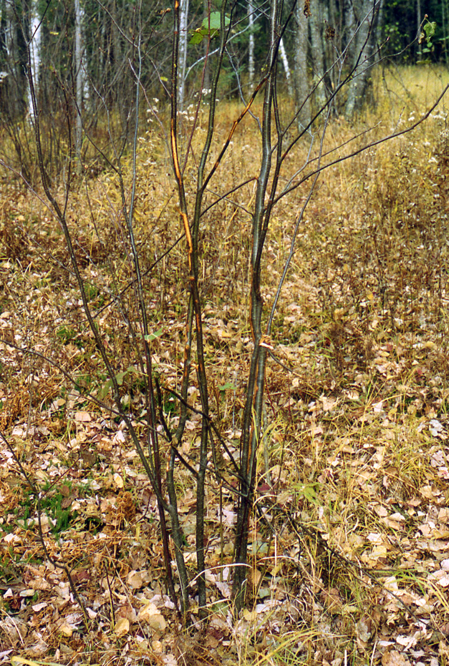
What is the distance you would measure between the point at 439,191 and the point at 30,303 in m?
3.66

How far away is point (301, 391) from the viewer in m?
3.05

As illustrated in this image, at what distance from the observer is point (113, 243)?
4418mm

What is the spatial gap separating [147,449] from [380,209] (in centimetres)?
337

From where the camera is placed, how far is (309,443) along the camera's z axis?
8.86 feet

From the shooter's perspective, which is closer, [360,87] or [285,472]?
[285,472]

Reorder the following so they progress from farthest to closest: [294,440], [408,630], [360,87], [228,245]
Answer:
[360,87]
[228,245]
[294,440]
[408,630]

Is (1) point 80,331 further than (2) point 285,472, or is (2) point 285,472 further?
(1) point 80,331

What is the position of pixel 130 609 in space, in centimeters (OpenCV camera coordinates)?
(-36, 105, 192)

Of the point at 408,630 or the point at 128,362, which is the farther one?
the point at 128,362

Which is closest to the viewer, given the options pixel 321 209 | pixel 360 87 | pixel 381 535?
pixel 381 535

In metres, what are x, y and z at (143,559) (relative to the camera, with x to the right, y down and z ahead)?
(-0.35, 0.96, 2.13)

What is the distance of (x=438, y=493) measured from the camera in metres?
2.39

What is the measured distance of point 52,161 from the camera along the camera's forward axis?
6.59m

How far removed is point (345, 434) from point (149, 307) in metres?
1.93

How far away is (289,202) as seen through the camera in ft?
17.7

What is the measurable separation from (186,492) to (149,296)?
1952 mm

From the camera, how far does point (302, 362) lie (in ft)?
10.8

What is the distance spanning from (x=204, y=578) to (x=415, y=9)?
2894cm

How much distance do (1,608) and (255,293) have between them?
4.99ft

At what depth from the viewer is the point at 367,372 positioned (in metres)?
3.13

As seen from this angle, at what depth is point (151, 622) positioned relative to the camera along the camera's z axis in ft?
6.12

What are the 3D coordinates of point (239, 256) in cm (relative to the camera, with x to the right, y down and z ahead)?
(13, -66, 435)
